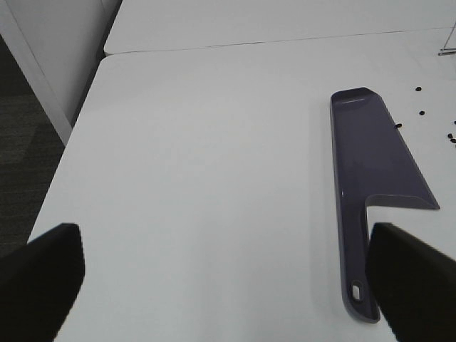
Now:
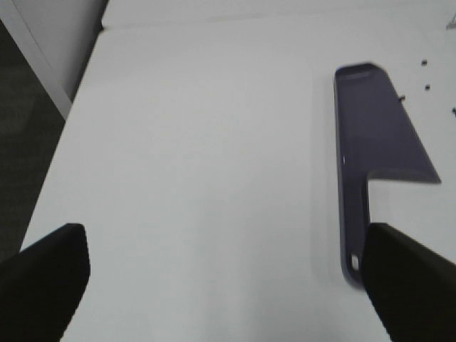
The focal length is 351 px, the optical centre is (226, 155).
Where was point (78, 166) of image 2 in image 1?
[73, 192]
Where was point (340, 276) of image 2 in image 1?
[341, 305]
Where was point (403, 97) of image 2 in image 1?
[399, 124]
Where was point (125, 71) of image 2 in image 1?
[123, 98]
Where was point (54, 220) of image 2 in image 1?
hidden
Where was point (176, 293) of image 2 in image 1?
[170, 324]
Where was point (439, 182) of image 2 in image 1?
[438, 208]
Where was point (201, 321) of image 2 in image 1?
out of view
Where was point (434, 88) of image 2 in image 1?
[428, 114]
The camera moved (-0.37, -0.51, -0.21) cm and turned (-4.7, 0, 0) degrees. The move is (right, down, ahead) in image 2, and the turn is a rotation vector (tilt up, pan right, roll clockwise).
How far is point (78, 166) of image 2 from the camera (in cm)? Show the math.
Same point in image 1: (73, 192)
Lens distortion: small
With the camera's turn undone = (73, 192) rotated by (4.7, 0, 0) degrees = (74, 163)
Disparity in x = 74 - 78 = -4 px, too small to triangulate
Depth ≈ 47.1 cm
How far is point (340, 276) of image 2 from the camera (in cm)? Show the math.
Same point in image 1: (341, 305)
Lens distortion: small
With the camera's turn undone = (341, 305) rotated by (4.7, 0, 0) degrees = (337, 272)
Disparity in y = 272 - 276 = -4 px, too small to triangulate
Depth ≈ 36.5 cm
